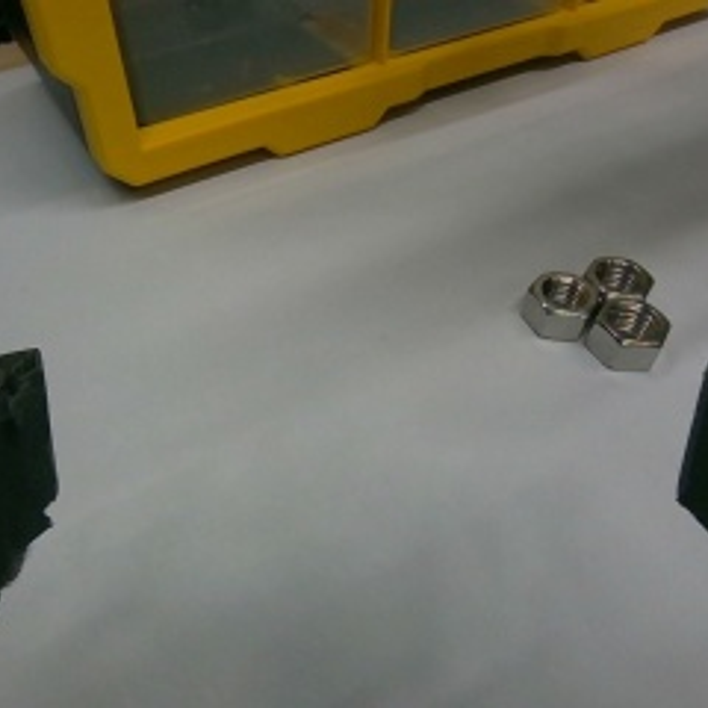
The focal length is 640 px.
(1) Checking: how far is the silver hex nut at (618, 272) from my camera right now?
Options: 21 centimeters | 11 centimeters
Solution: 21 centimeters
(2) Find the true width of the steel nut at (561, 302). Roughly is fine.
Solution: 2 centimeters
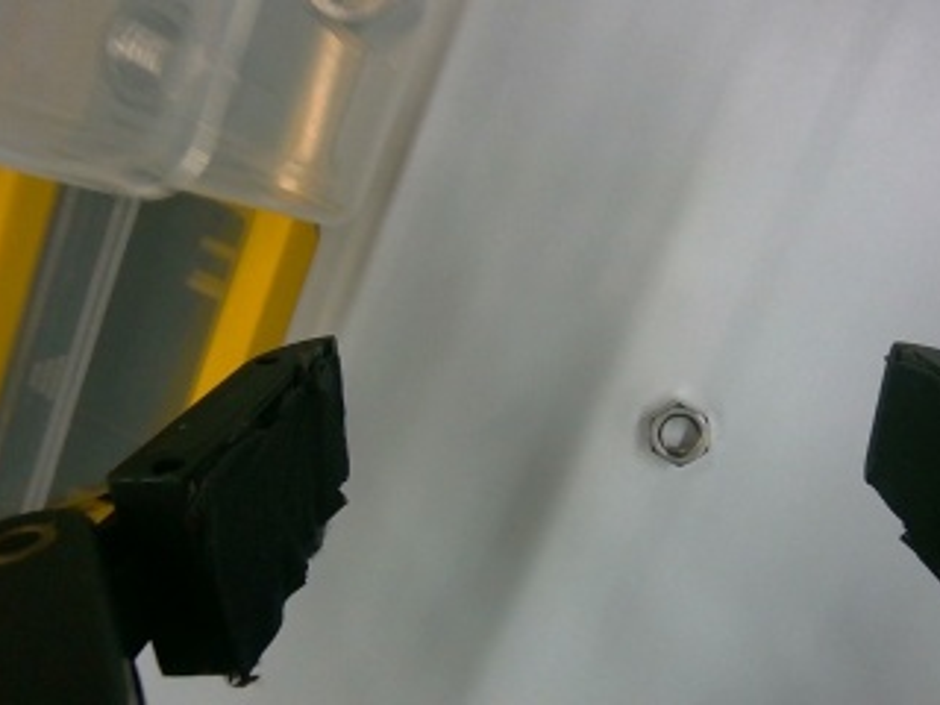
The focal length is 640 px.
(3) Checking: how far is the nut at (680, 436) from my camera right now?
Options: 39 centimeters | 105 centimeters | 24 centimeters | 64 centimeters
Solution: 24 centimeters
(4) Find the true width of the nut at (680, 436).
Options: 4 centimeters | 1 centimeter | 2 centimeters
Solution: 2 centimeters
